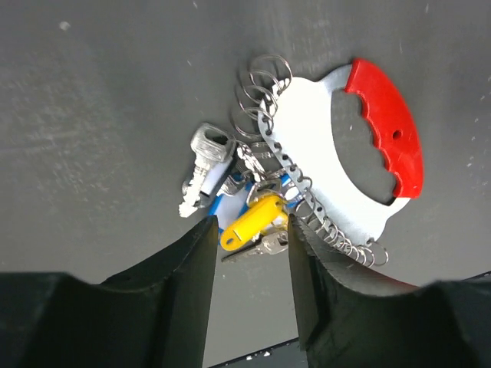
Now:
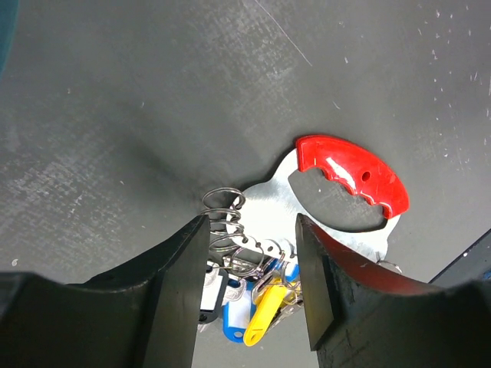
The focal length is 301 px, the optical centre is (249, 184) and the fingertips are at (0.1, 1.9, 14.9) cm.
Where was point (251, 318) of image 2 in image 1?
[235, 220]
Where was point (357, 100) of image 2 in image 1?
[419, 55]
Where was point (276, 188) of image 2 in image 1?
[319, 96]
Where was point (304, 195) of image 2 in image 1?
[336, 124]
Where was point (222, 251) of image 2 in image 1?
[245, 136]
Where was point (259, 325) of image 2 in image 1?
[239, 233]
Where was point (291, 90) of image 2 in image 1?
[372, 7]
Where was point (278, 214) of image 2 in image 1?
[309, 124]
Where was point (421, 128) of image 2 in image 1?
[459, 120]
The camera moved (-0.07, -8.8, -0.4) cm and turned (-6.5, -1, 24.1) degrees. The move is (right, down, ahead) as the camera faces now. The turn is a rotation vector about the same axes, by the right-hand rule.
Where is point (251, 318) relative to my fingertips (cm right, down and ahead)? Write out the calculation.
Match in image 1: (235, 220)
Lens distortion: small
Corrected for the turn = (235, 220) rotated by (6.5, 1, -24.1) degrees = (249, 188)
Parallax in y = 188 - 318 = -130 px
Pixels from centre = 188 - 184 = 4 px
Depth = (focal length * move down - pixels from centre * move ahead) / parallax = (301 * (-8.8) - 4 * (-0.4)) / (-130) = (-2648.8 - (-1.6)) / (-130) = -2647.2 / (-130) = 20.4 cm
Right of the camera = (x - centre x) * depth / focal length = (251 - 249) * 20.4 / 301 = 0.1 cm
Down from the camera = (y - centre y) * depth / focal length = (318 - 184) * 20.4 / 301 = 9.1 cm
From the fingertips = (right, down, depth) - fingertips = (0.1, 9.1, 20.4) - (0.1, 1.9, 14.9) = (0.0, 7.2, 5.5) cm
Is that point where the fingertips would close? no
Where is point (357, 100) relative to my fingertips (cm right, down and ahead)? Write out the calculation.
Match in image 1: (419, 55)
Lens distortion: small
Corrected for the turn = (419, 55) rotated by (6.5, 1, -24.1) degrees = (358, -54)
Parallax in y = -54 - 100 = -154 px
Pixels from centre = -54 - 184 = -238 px
Depth = (focal length * move down - pixels from centre * move ahead) / parallax = (301 * (-8.8) - (-238) * (-0.4)) / (-154) = (-2648.8 - 95.2) / (-154) = -2744 / (-154) = 17.8 cm
Right of the camera = (x - centre x) * depth / focal length = (357 - 249) * 17.8 / 301 = 6.4 cm
Down from the camera = (y - centre y) * depth / focal length = (100 - 184) * 17.8 / 301 = -5.0 cm
From the fingertips = (right, down, depth) - fingertips = (6.4, -5.0, 17.8) - (0.1, 1.9, 14.9) = (6.3, -6.9, 2.9) cm
Is that point where the fingertips would close? no
